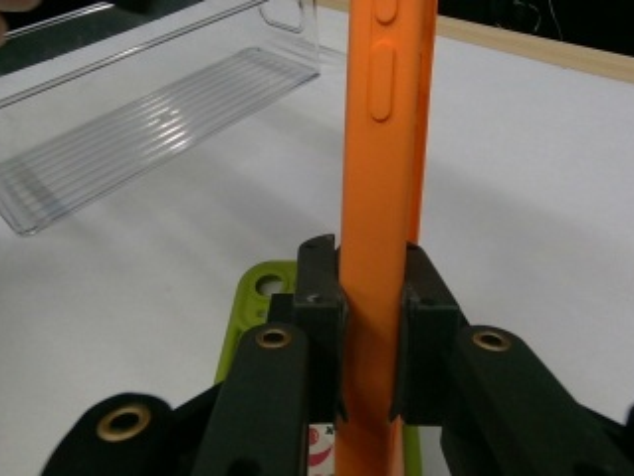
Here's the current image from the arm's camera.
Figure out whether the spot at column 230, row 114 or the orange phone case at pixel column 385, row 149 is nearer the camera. Pretty sure it's the orange phone case at pixel column 385, row 149.
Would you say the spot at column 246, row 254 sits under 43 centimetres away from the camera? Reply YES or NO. YES
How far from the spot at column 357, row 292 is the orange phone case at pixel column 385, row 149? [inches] It's about 1.0 inches.
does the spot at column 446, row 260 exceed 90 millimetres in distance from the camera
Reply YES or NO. YES
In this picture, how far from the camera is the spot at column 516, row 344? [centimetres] Depth: 6.9 centimetres.
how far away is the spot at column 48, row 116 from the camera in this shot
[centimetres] Around 32.9 centimetres.
